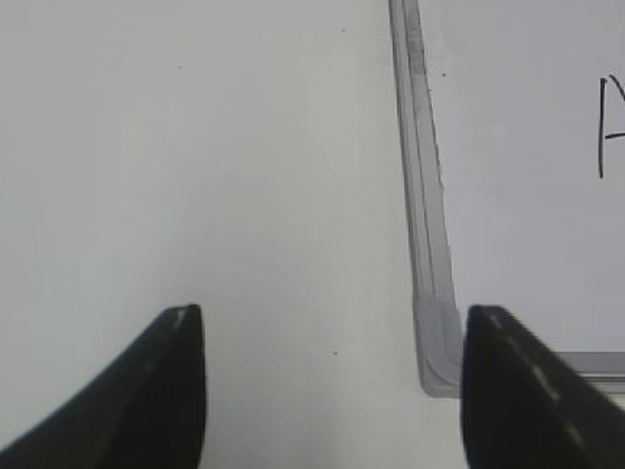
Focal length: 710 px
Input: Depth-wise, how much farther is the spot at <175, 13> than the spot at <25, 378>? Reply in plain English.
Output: The range offset of the spot at <175, 13> beyond the spot at <25, 378> is 0.141 m.
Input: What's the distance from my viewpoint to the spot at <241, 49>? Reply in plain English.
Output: The z-distance from the camera to the spot at <241, 49> is 0.475 m.
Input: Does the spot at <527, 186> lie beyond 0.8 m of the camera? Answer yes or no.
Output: No.
